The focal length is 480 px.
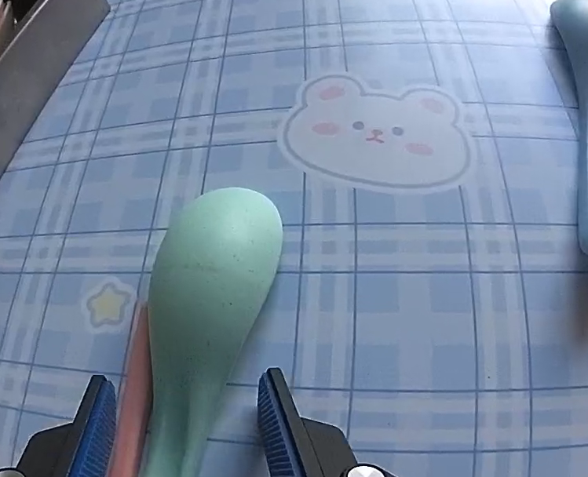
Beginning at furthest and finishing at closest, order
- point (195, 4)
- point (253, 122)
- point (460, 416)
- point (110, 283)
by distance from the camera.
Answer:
point (195, 4)
point (253, 122)
point (110, 283)
point (460, 416)

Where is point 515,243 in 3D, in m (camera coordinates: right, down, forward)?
(0.069, 0.000, 0.138)

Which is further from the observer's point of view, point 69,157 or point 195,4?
point 195,4

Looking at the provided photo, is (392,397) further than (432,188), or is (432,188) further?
(432,188)

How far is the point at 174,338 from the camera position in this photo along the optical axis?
0.402ft

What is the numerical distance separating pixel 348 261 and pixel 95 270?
0.274 feet

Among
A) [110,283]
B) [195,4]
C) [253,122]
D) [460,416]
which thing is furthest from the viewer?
[195,4]

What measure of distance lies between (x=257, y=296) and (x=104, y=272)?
5.7 centimetres

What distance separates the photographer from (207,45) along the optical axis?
20.2cm

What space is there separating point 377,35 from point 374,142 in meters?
0.06

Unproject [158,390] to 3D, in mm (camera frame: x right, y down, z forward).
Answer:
(-35, 41, 122)

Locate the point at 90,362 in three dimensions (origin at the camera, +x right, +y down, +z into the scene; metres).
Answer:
(-0.062, 0.039, 0.137)

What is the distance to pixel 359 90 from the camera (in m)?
0.17

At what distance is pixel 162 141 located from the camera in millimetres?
177

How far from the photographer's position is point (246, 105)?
179 mm

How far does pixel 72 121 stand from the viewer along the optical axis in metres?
0.19

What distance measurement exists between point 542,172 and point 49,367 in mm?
175

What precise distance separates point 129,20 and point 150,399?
19.3 cm

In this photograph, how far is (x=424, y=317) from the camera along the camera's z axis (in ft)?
0.43

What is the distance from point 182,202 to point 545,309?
12.1cm

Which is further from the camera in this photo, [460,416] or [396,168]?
[396,168]

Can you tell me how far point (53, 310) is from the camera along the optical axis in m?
0.15

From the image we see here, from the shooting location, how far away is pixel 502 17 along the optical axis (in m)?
0.19
